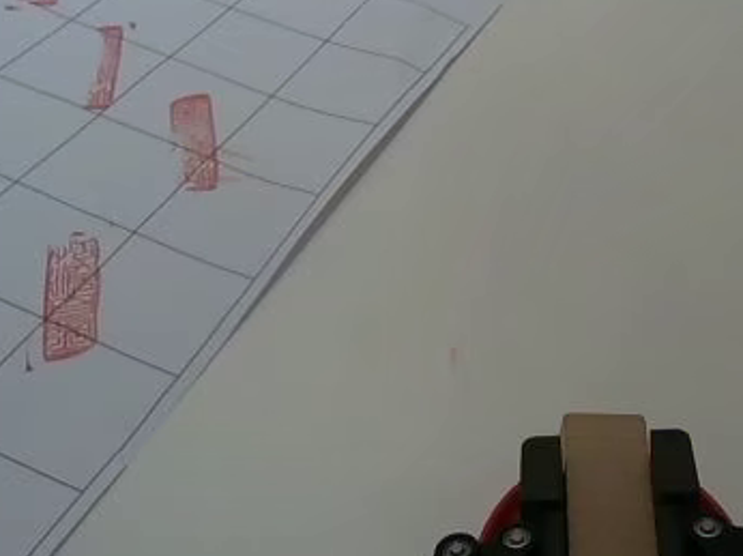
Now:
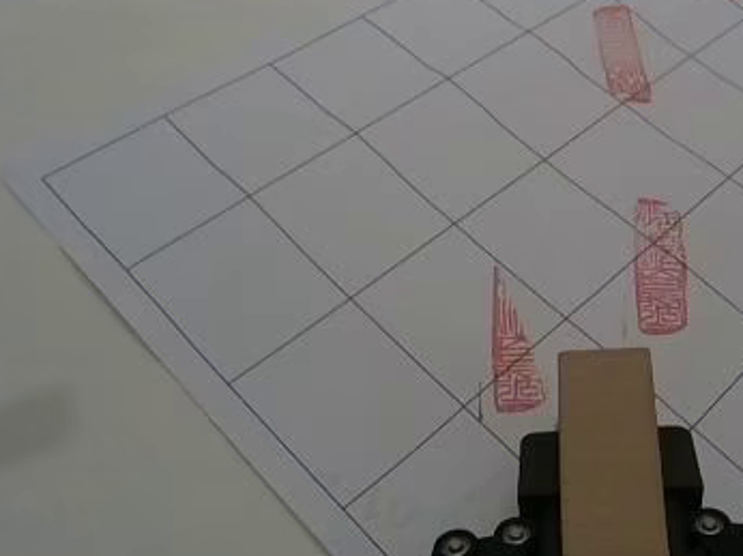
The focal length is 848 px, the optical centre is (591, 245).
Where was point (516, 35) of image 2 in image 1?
out of view
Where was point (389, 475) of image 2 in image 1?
out of view
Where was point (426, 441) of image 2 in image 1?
out of view
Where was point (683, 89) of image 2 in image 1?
out of view
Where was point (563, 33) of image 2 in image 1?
out of view
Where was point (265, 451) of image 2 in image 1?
out of view
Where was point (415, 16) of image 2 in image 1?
out of view
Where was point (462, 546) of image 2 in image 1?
on the gripper
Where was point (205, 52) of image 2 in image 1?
out of view
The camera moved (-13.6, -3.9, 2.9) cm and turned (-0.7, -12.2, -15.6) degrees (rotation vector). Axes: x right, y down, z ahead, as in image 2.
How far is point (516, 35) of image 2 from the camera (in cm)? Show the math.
Same point in image 1: out of view, so can't triangulate
Estimated depth ≈ 25.7 cm
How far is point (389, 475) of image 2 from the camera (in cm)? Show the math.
Same point in image 1: out of view, so can't triangulate
Estimated depth ≈ 18.0 cm
